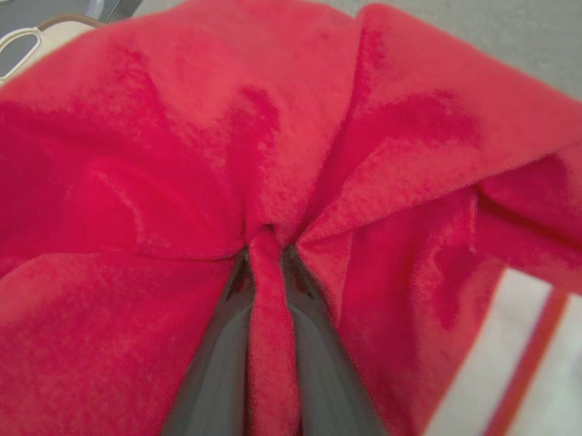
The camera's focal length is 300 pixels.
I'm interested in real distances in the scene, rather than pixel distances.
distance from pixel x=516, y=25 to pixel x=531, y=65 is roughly 3.2 cm
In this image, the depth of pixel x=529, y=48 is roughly 15.7 cm.
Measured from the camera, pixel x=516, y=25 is 16.5 cm away.
